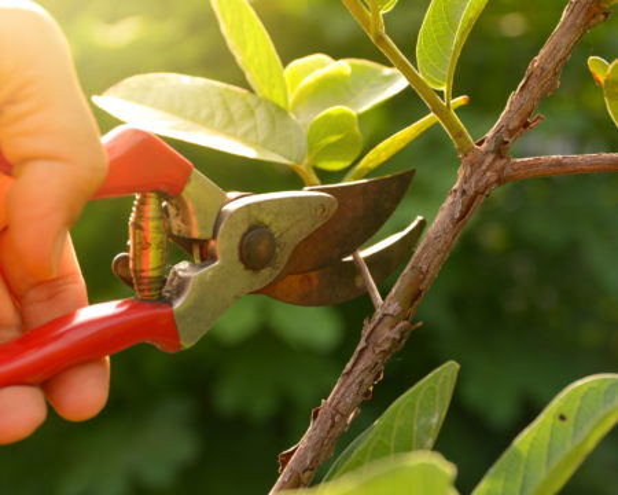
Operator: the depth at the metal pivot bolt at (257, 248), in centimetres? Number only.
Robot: 36
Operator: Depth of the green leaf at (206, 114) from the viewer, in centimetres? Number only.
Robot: 36
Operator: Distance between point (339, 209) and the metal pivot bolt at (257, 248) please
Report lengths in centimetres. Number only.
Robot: 3
